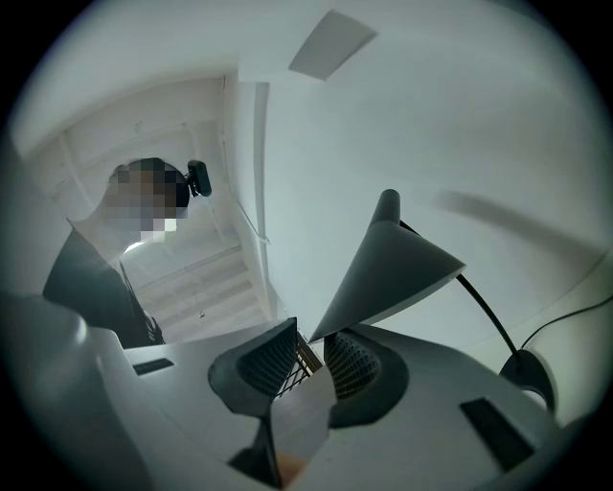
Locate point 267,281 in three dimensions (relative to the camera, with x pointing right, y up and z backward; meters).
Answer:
(-0.664, -0.520, -2.061)

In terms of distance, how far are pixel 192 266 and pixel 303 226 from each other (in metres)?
2.871

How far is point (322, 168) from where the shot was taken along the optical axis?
0.481m

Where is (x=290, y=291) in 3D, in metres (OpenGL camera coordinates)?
(-0.211, -0.433, -1.359)

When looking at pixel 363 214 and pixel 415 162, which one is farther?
pixel 363 214

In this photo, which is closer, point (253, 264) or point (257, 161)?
point (257, 161)

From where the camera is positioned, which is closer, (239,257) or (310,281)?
(310,281)

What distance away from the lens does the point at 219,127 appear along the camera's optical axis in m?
1.079

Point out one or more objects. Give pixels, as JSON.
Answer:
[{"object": "shade", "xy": [387, 268]}]

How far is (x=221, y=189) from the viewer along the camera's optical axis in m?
1.681

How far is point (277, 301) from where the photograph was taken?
2.791m

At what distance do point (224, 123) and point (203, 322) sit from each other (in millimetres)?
5131

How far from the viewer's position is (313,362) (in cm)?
266.0

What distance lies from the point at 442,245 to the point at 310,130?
1.813 ft

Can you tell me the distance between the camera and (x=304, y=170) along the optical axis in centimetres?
56.2

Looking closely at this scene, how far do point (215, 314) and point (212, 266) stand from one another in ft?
7.135

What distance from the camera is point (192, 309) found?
10.659ft

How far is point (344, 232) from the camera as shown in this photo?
517 mm
